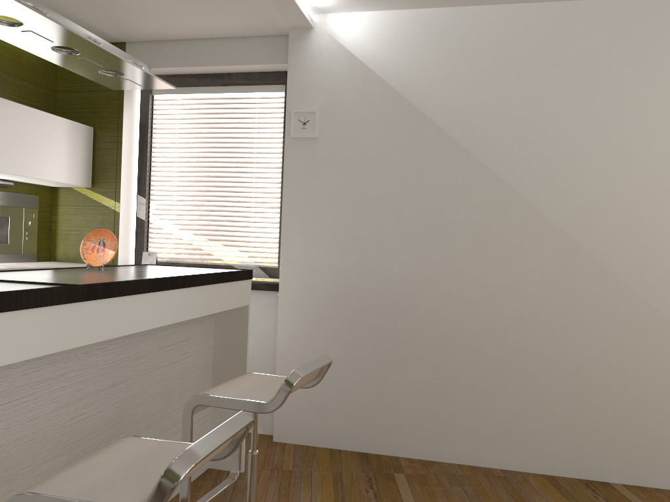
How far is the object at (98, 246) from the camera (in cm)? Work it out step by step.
Edge pixels: (100, 228), (100, 269)
Physical size ≈ 19.2 cm
Apparent size = 269 − 228 = 41 px
Focal length ≈ 580 px
Distance = focal length × physical size ÷ apparent size = 580 × 19.2 ÷ 41 = 271.6 cm
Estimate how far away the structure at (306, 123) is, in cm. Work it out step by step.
Edge pixels: (290, 123), (319, 123)
Physical size ≈ 18.0 cm
Apparent size = 319 − 290 = 29 px
Distance = focal length × physical size ÷ apparent size = 580 × 18.0 ÷ 29 = 360.0 cm
